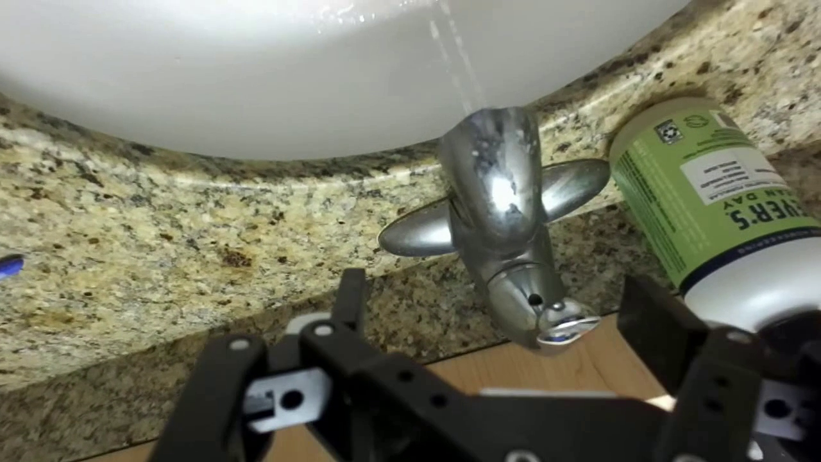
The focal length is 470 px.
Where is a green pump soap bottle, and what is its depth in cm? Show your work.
Position in the image: (712, 187)
Edge pixels: (655, 104), (786, 318)
Apparent size = √((786 - 655)² + (318 - 104)²) = 251 px
True size ≈ 12.6 cm
Distance from the camera = focal length × true size / apparent size = 470 × 12.6 / 251 = 23.6 cm
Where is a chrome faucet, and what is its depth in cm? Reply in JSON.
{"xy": [494, 187], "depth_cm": 19.0}
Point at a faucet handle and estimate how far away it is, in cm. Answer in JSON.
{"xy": [567, 326], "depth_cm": 18.1}
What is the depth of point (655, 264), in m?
0.32
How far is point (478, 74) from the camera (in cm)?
26.5
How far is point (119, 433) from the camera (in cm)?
36.9
